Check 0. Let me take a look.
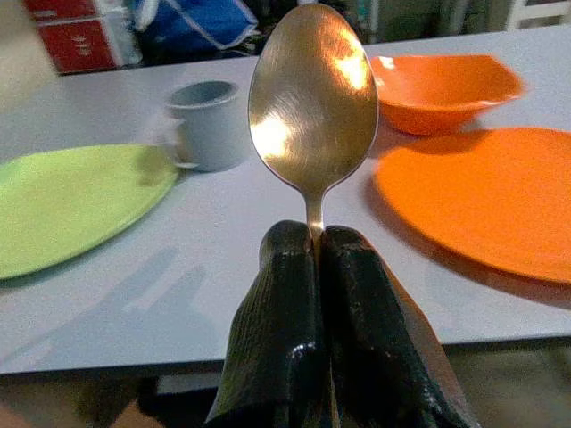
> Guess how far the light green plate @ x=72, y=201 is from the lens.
roughly 371 mm
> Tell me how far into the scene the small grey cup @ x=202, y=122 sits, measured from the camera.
roughly 349 mm
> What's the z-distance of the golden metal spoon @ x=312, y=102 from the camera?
roughly 113 mm
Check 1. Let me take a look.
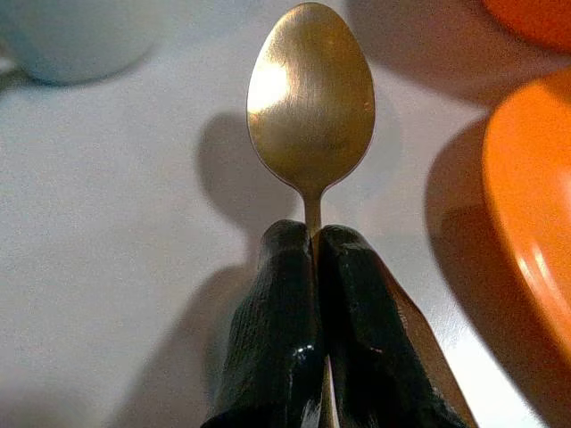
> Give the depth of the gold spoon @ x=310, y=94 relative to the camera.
roughly 114 mm
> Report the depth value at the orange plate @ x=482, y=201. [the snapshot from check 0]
roughly 313 mm
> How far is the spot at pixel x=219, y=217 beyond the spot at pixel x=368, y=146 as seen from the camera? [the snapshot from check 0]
roughly 215 mm
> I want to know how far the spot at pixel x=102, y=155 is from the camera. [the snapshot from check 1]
roughly 134 mm
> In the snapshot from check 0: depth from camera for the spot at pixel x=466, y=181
roughly 336 mm
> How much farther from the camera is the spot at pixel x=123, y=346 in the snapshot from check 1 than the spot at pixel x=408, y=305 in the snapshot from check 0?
35 mm
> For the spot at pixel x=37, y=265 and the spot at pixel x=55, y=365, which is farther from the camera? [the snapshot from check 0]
the spot at pixel x=37, y=265
